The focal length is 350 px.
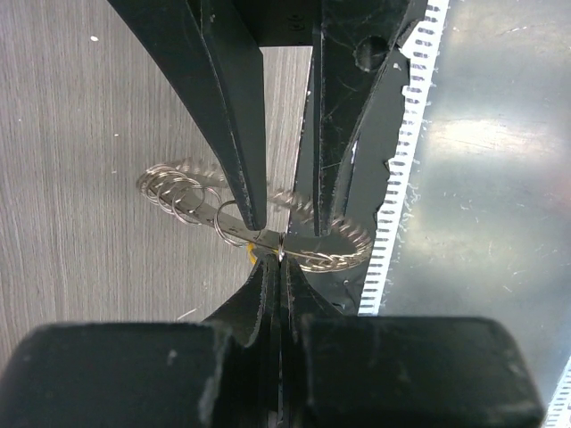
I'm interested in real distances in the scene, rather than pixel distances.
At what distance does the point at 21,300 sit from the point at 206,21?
38.1 cm

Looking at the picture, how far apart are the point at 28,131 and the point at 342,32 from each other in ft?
1.070

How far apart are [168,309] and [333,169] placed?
0.321 meters

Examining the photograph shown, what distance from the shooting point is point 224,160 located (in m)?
0.120

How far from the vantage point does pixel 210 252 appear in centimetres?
36.8

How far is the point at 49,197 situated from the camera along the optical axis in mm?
322

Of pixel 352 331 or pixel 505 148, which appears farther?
pixel 505 148

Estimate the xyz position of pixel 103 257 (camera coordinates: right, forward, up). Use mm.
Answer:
(-183, 348, -41)

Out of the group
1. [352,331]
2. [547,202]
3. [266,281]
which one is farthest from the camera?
[547,202]

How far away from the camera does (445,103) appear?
0.367 m

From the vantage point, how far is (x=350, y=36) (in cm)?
8.3

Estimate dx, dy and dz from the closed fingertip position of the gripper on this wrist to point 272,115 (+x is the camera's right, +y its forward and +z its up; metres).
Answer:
(-0.010, 0.189, 0.115)

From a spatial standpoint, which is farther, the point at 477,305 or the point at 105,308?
the point at 477,305

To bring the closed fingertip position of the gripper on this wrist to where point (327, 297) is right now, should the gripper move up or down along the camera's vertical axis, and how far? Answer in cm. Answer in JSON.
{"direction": "down", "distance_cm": 7.7}

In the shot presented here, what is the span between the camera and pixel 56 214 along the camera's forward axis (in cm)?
32.7

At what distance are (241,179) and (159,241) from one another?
0.257 metres

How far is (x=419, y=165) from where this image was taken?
0.383 meters

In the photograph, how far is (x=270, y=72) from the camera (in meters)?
0.325

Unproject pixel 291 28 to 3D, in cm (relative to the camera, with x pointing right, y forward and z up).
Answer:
(0.2, 12.8, 6.9)

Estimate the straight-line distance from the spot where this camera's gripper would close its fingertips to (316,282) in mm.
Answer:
260

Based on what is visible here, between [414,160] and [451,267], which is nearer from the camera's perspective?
[414,160]

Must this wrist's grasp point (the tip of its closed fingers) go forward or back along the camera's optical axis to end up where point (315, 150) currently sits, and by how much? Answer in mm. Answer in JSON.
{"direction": "back", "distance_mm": 36}

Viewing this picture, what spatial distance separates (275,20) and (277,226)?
0.867ft

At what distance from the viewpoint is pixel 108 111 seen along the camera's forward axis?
310 mm

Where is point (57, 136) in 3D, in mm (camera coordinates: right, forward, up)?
(-203, 308, 70)

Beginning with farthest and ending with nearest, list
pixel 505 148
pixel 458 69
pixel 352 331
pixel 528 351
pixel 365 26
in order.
pixel 528 351 > pixel 505 148 > pixel 458 69 > pixel 365 26 > pixel 352 331

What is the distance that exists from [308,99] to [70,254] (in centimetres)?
27.8
